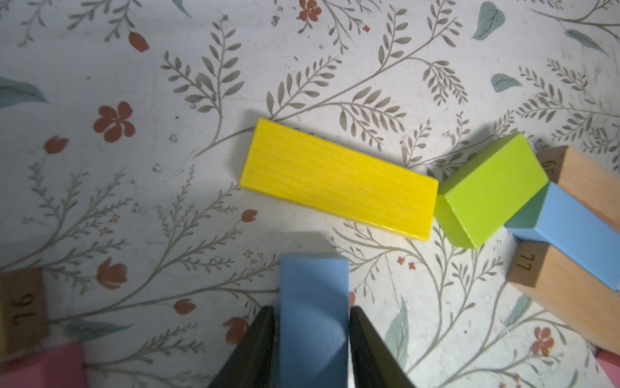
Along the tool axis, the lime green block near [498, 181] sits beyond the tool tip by four centimetres.
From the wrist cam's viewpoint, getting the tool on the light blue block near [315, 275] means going up.
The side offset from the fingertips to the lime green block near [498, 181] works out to ten centimetres to the right.
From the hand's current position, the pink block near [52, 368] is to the left.
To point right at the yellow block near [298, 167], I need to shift one centimetre to the left and five centimetres up.
